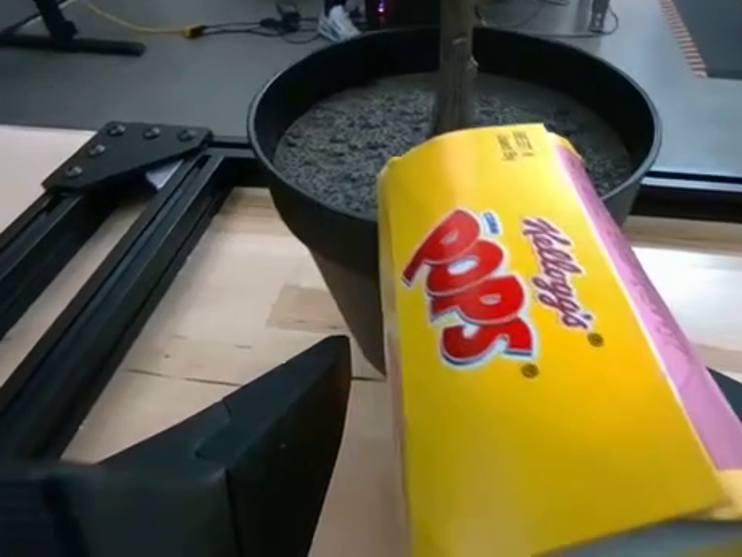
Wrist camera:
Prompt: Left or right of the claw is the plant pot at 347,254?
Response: left

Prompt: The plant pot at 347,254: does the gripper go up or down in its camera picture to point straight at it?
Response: up

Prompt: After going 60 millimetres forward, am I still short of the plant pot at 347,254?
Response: nope

